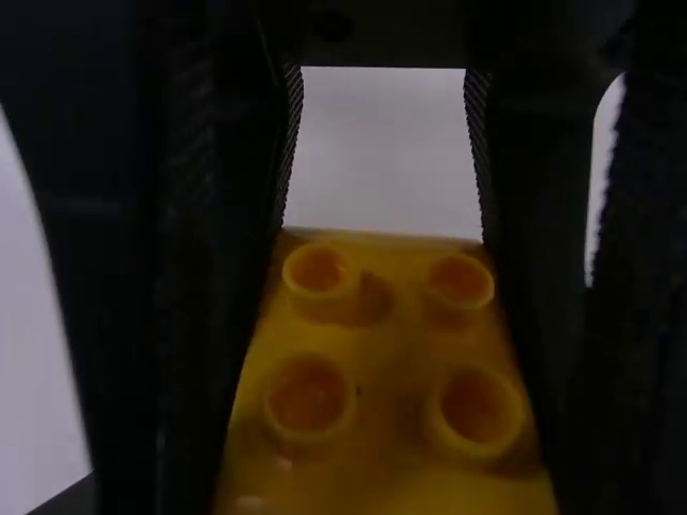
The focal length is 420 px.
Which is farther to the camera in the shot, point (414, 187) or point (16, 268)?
point (414, 187)

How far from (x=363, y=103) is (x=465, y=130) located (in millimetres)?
53

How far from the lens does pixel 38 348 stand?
0.118 metres

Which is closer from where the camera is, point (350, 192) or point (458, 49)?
point (458, 49)

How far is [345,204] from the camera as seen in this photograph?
0.164 metres

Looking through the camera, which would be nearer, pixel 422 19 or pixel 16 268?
pixel 422 19

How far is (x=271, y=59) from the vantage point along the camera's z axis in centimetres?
6.6

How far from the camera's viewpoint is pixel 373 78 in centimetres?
23.3

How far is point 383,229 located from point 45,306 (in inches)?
4.42

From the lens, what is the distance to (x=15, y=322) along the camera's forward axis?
12.3 centimetres

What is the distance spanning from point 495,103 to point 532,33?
0.036 ft

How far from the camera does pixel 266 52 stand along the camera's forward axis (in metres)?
0.063

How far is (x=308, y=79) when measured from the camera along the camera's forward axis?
229 mm

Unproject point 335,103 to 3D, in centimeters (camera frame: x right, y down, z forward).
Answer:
(-0.5, -8.1, 21.4)

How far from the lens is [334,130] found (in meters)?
0.197

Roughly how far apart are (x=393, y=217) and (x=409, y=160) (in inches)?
1.51

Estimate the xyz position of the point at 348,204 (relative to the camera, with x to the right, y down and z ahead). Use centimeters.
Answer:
(0.1, -2.3, 16.4)
